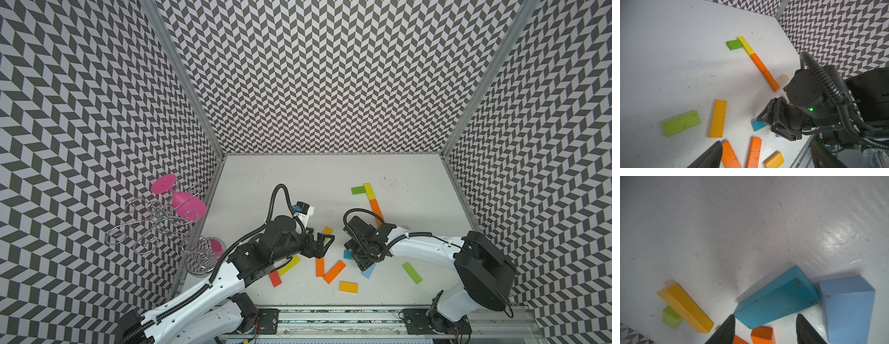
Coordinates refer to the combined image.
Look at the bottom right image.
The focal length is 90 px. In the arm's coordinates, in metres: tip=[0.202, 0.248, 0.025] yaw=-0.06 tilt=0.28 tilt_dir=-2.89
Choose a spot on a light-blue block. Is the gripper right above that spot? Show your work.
Light-blue block: at (848, 306)
Where the gripper would land: (764, 313)
Gap right in the image ≈ 0.059 m
Gap up in the image ≈ 0.034 m
Image right, in the arm's axes = (cos(yaw), sin(yaw)) = (cos(-0.06), sin(-0.06)) = (0.998, -0.060)
Image up, in the arm's axes = (-sin(yaw), cos(yaw)) = (0.060, 0.998)
Move = gap right × image right + gap up × image up = 0.059 × (0.998, -0.060) + 0.034 × (0.060, 0.998) = (0.061, 0.030) m
Target = tip + move = (0.202, 0.248) + (0.061, 0.030) = (0.263, 0.278) m
Length of the move = √(0.061² + 0.030²) = 0.068 m
Lined up (within 0.02 m)? 0.068 ≥ 0.02, so no
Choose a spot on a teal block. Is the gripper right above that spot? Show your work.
Teal block: at (777, 296)
Where the gripper would land: (764, 313)
Gap right in the image ≈ 0.009 m
Gap up in the image ≈ 0.027 m
Image right, in the arm's axes = (cos(yaw), sin(yaw)) = (cos(-0.06), sin(-0.06)) = (0.998, -0.060)
Image up, in the arm's axes = (-sin(yaw), cos(yaw)) = (0.060, 0.998)
Move = gap right × image right + gap up × image up = 0.009 × (0.998, -0.060) + 0.027 × (0.060, 0.998) = (0.011, 0.026) m
Target = tip + move = (0.202, 0.248) + (0.011, 0.026) = (0.213, 0.274) m
Length of the move = √(0.011² + 0.026²) = 0.028 m
Lined up (within 0.02 m)? 0.028 ≥ 0.02, so no
